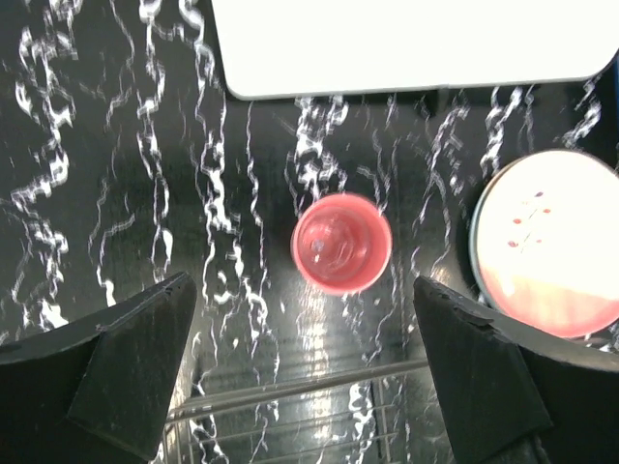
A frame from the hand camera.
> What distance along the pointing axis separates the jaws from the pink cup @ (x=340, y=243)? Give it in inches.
5.7 inches more.
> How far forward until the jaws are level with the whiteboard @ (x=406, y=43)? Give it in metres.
Roughly 0.294 metres.
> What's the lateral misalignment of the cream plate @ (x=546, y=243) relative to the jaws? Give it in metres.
Just about 0.268 metres right.
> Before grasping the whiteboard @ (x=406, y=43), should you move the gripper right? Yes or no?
yes
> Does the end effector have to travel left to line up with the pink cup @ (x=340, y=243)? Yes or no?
no
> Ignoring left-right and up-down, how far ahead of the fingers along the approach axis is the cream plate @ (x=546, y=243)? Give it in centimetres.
Close to 18.7 centimetres.
